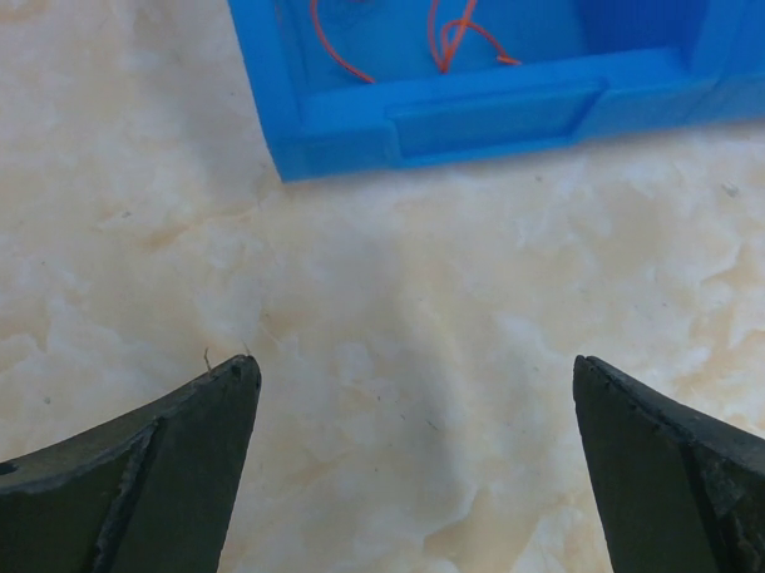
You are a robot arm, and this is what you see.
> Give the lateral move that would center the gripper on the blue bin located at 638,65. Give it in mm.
right by 74 mm
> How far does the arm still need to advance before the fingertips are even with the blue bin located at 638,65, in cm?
about 9.3 cm
